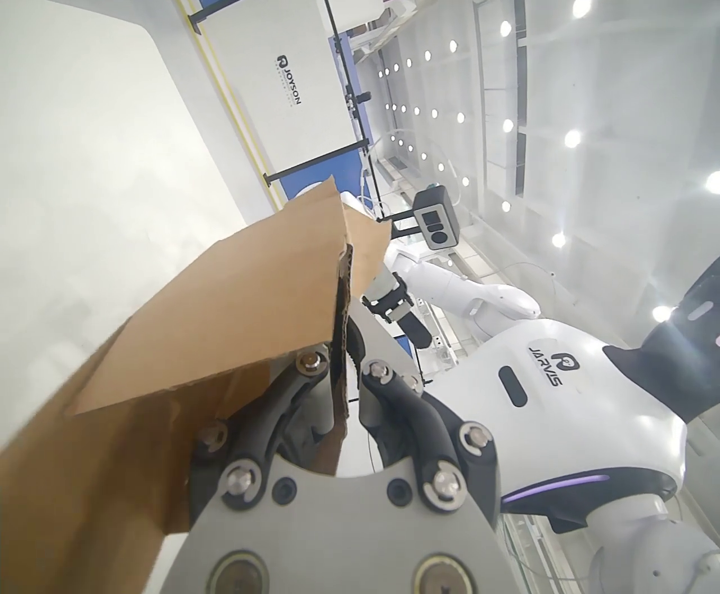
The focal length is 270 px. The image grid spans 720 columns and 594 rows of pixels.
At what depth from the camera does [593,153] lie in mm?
3652

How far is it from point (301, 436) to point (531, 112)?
6188 millimetres

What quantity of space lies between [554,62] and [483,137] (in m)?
1.761

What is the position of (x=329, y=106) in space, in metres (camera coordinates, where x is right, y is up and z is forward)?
(-0.145, 1.916, 2.572)

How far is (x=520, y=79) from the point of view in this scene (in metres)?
4.221

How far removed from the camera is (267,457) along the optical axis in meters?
0.065

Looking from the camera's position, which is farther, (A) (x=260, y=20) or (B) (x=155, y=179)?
(A) (x=260, y=20)

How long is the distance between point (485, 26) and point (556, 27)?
1.332m

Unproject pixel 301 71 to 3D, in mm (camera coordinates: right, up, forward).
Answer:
(-397, 2140, 2394)

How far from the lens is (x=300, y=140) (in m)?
2.771

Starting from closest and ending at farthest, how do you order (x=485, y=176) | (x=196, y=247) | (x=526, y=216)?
(x=196, y=247) < (x=526, y=216) < (x=485, y=176)

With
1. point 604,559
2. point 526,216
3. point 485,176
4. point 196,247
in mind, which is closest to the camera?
point 604,559

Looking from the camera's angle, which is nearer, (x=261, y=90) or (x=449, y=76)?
(x=261, y=90)

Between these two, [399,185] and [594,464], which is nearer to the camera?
[594,464]

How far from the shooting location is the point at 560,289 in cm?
475.8

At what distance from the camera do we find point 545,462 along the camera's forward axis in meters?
0.326

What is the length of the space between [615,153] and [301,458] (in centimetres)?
542.2

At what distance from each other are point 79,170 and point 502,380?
62.4 centimetres

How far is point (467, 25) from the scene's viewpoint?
14.818 feet

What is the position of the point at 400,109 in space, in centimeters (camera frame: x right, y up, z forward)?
(151.8, 517.1, 703.1)

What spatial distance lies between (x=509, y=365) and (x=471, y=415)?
0.100 metres

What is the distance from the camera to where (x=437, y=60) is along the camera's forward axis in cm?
552.9

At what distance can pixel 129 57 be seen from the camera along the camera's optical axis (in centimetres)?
39.5
